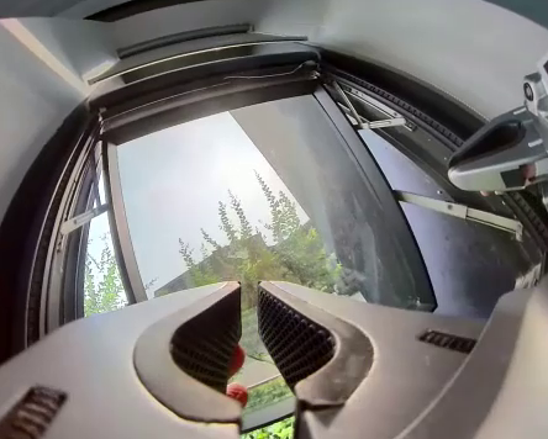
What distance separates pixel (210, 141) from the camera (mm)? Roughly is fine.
About 421 mm.
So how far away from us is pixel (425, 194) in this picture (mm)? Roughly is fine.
About 401 mm.
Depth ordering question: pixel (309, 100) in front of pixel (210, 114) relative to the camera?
No.
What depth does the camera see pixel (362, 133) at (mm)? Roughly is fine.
About 491 mm.
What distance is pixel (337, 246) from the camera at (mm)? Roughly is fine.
About 457 mm.
